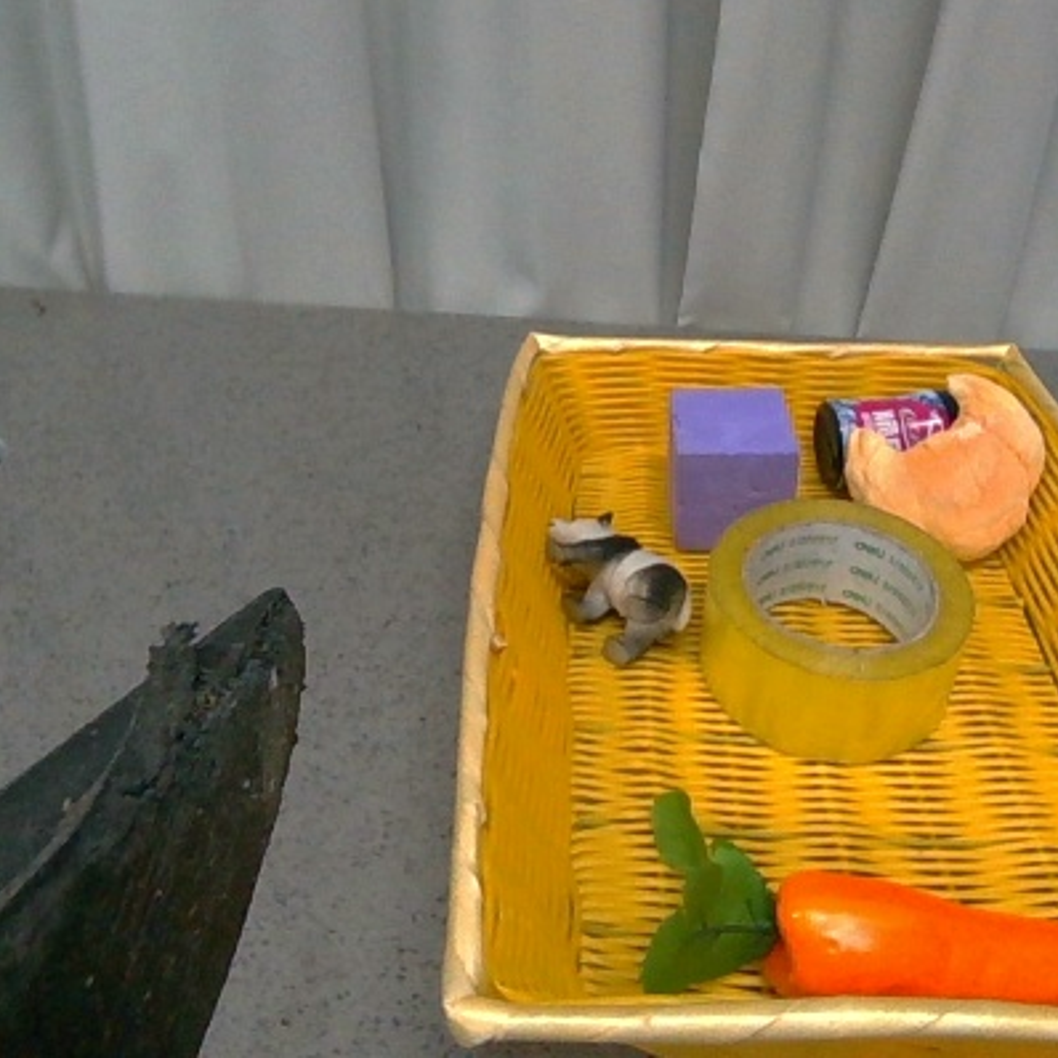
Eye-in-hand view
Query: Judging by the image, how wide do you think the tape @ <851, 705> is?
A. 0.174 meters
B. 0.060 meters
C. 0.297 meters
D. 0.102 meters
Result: D.
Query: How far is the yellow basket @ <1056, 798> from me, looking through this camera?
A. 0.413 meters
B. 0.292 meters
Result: A.
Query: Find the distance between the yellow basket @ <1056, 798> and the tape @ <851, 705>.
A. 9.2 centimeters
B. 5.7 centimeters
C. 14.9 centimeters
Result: A.
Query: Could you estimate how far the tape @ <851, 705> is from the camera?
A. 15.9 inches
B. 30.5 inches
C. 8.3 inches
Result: A.
